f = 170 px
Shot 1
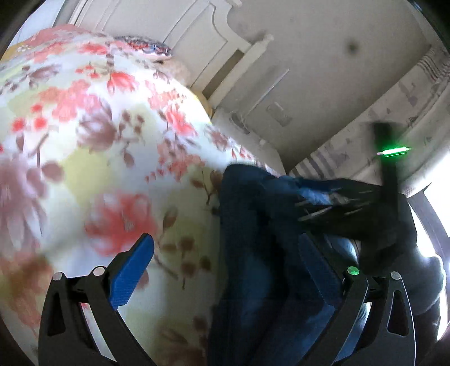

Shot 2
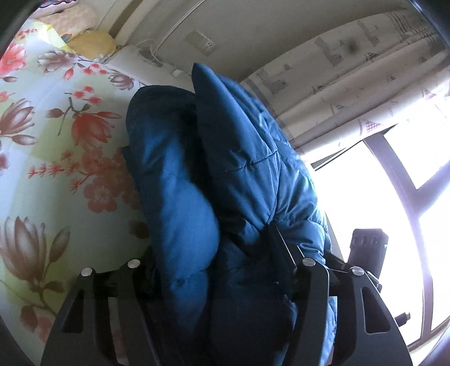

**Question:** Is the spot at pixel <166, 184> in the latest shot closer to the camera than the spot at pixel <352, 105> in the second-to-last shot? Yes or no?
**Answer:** Yes.

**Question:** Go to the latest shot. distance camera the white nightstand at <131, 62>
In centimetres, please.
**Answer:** 48.9

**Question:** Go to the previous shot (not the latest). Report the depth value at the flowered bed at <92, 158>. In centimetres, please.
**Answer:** 12.4

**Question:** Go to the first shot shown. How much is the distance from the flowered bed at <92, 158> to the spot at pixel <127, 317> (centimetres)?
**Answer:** 14.0

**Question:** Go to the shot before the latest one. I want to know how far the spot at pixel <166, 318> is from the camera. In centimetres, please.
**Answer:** 10.8

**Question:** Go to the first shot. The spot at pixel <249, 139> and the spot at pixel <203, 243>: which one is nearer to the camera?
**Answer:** spot at pixel <203, 243>

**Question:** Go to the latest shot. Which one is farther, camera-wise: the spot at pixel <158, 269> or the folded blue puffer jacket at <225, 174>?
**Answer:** folded blue puffer jacket at <225, 174>

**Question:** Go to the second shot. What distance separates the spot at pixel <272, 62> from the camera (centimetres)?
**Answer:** 67.2

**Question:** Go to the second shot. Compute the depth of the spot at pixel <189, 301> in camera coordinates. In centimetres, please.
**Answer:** 7.0

